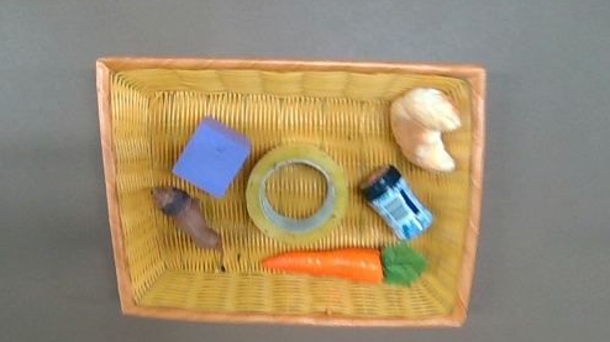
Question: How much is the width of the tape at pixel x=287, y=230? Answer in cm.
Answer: Looks like 11.6 cm.

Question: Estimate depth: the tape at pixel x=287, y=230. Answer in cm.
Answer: About 54.9 cm.

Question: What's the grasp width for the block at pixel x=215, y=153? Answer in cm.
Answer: I'd put it at 6.0 cm.

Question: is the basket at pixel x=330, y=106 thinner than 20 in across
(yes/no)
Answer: yes

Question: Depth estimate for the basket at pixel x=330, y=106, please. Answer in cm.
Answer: Close to 54.3 cm.

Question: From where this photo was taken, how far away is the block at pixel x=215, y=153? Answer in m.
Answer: It's about 0.497 m away.

